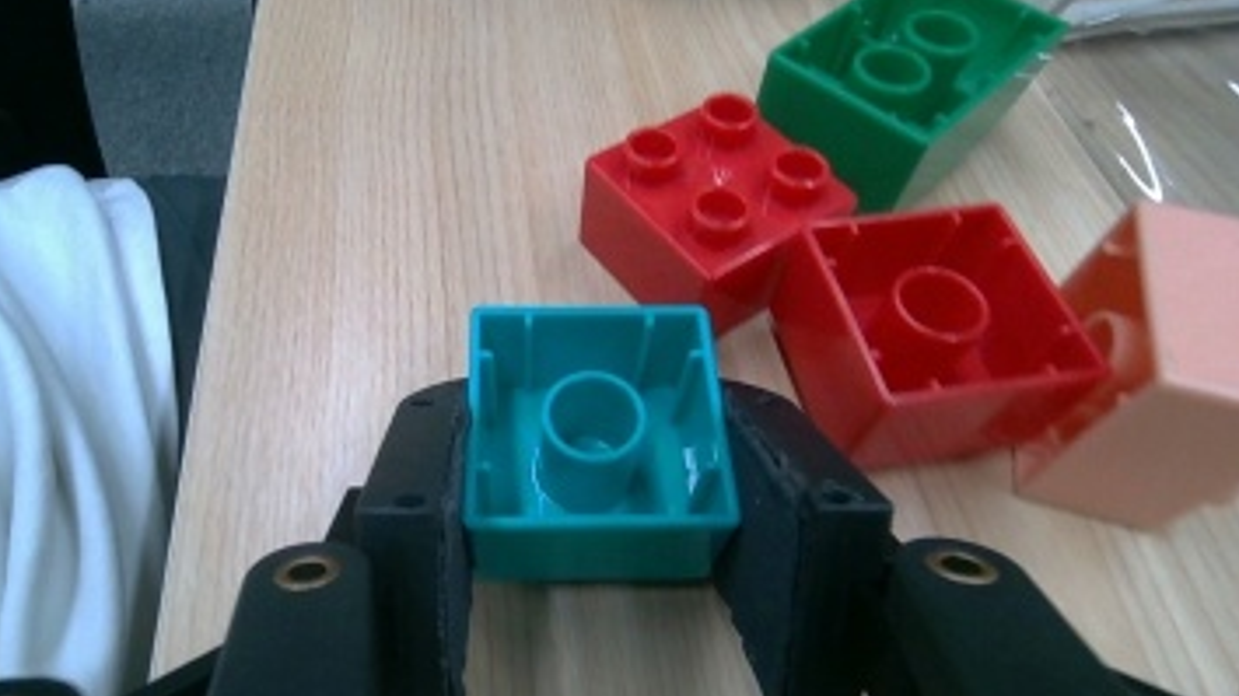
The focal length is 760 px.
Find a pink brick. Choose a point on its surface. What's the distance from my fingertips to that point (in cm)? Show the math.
Where the fingertips would meet: at (587, 446), depth: about 11.2 cm
Pink brick: at (1170, 365), depth: about 8.7 cm
Forward = object depth - fingertip depth = 8.7 - 11.2 = -2.5 cm
Right of the fingertips: about 6.5 cm
Down from the fingertips: about -1.1 cm
Straight-line distance = sqrt(forward^2 + right^2 + down^2) = sqrt((-2.5)^2 + 6.5^2 + (-1.1)^2) = 7.1 cm
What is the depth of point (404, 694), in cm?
7.1
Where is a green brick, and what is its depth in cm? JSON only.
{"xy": [908, 78], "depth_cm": 13.2}
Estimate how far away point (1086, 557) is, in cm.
10.7
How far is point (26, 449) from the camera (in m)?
0.150
